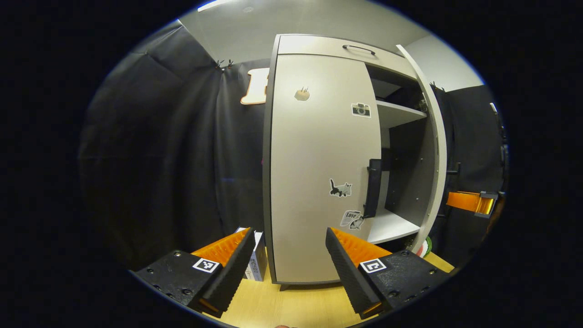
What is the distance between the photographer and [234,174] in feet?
2.411

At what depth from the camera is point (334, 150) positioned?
296 mm

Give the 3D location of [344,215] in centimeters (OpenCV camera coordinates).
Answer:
(12.3, 13.2, 30.5)

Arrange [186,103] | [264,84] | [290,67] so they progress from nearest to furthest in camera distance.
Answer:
[290,67], [186,103], [264,84]

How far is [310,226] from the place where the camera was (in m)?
0.310

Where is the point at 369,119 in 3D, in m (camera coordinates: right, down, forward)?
(0.180, -0.121, 0.287)

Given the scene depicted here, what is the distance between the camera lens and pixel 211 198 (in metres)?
0.680

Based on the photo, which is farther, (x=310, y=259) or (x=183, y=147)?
(x=183, y=147)

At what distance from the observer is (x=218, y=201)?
74.5 centimetres

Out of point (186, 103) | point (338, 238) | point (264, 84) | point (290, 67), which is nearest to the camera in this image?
point (338, 238)

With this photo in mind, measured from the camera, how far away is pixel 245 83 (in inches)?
27.77

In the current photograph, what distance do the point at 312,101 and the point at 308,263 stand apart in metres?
0.473

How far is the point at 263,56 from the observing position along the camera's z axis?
689mm

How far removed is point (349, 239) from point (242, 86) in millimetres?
919

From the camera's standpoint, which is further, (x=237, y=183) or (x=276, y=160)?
(x=237, y=183)

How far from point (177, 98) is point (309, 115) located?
0.546 meters

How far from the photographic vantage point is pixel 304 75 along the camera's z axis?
289mm

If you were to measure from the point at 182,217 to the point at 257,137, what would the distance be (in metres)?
0.567

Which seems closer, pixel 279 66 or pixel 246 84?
pixel 279 66

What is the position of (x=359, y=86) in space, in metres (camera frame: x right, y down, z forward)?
(0.167, -0.221, 0.283)

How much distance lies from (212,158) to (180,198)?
315mm

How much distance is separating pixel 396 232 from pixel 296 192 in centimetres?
38.8

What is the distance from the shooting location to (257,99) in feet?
2.312
